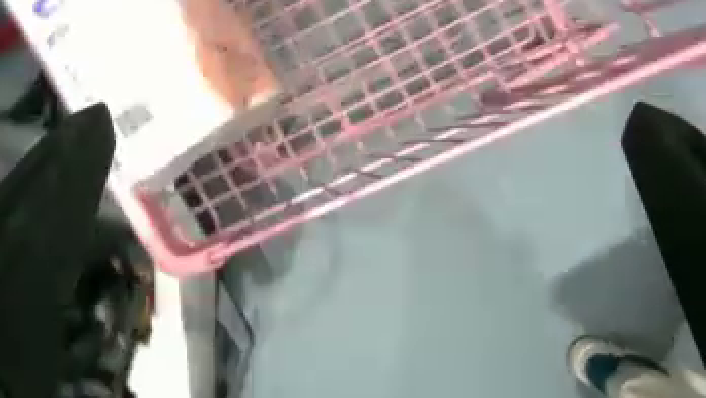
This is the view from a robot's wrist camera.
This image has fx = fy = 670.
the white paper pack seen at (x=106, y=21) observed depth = 35.4 cm
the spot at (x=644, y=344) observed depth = 122.0 cm
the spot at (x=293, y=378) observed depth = 117.3 cm
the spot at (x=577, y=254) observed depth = 117.0 cm
